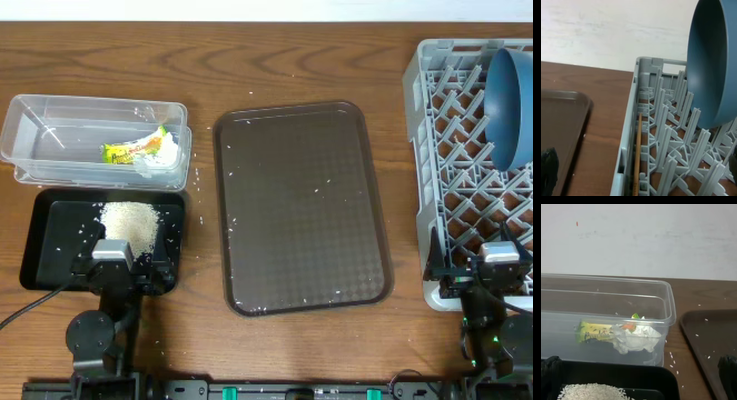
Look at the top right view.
How far ahead of the fingertips, along the gripper's axis, is the wooden stick at pixel (638, 147)?
[a] 11.6 centimetres
[b] 16.4 centimetres
Answer:
b
How far to the side of the end effector does the wooden stick at pixel (638, 147) lie?
Answer:
left: 0.6 centimetres
